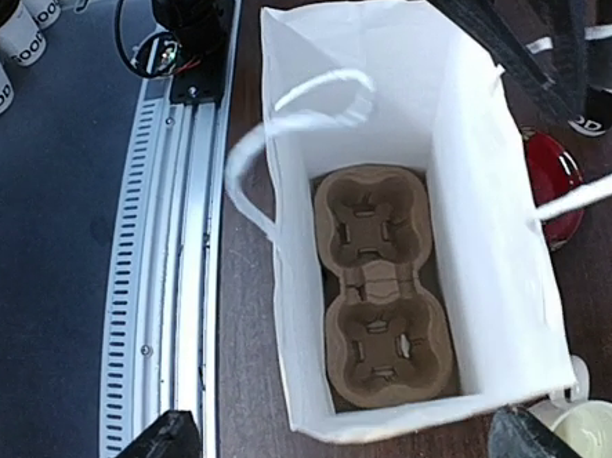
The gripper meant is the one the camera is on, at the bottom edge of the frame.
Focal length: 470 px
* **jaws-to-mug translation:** 224mm to the right, then 234mm down, then 152mm forward
